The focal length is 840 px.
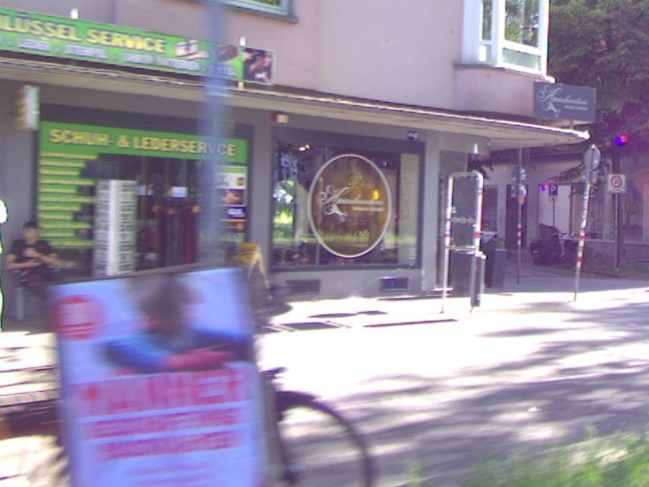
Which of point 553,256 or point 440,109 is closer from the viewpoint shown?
point 440,109

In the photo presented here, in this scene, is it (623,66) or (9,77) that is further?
(623,66)

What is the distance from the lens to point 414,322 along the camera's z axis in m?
11.6

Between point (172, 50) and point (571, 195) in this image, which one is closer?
point (172, 50)

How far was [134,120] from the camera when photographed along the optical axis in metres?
12.3

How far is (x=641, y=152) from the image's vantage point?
2958 centimetres

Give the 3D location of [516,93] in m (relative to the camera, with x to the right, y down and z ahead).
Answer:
(3.67, -2.73, 15.52)

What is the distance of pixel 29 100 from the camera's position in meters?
11.5

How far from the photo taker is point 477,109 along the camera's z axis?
51.3 feet

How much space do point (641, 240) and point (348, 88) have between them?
19.4 m

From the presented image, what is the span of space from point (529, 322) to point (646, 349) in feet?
7.25

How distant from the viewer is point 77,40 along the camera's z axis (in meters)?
11.3

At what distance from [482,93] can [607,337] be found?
605 cm

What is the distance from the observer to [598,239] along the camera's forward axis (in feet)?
105

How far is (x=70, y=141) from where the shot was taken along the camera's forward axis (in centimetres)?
1195

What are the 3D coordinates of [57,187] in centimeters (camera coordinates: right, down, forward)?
(-351, -72, 1190)

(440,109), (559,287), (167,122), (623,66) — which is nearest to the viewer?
(167,122)

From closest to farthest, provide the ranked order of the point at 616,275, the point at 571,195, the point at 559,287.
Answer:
the point at 559,287 → the point at 616,275 → the point at 571,195

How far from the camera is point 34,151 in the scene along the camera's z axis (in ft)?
38.2

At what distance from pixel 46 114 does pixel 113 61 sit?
43.9 inches

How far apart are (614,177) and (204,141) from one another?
16.8m

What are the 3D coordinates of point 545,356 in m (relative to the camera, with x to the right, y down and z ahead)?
(2.48, 1.23, 9.12)

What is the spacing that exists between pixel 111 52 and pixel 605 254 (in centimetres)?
2166
